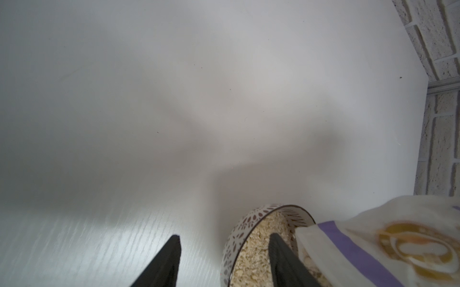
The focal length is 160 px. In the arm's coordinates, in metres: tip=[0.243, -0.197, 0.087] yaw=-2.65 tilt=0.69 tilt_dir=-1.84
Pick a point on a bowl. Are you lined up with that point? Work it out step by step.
Bowl: at (254, 217)
Going straight down, the gripper lands at: (190, 201)
Offset right in the picture ~ 0.042 m
Offset up in the picture ~ -0.007 m
Picture right, in the arm's axes = (cos(yaw), sin(yaw)) = (cos(-2.65), sin(-2.65)) = (-0.882, -0.472)
Picture up, in the arm's axes = (-sin(yaw), cos(yaw)) = (0.472, -0.882)
Move = offset right * picture right + offset up * picture up = 0.042 * (-0.882, -0.472) + (-0.007) * (0.472, -0.882) = (-0.040, -0.014) m
Target = tip + move = (0.243, -0.197) + (-0.040, -0.014) = (0.203, -0.211) m
Length of the move = sqrt((-0.040)**2 + (-0.014)**2) = 0.042 m
Lined up (within 0.02 m)? 0.042 >= 0.02, so no
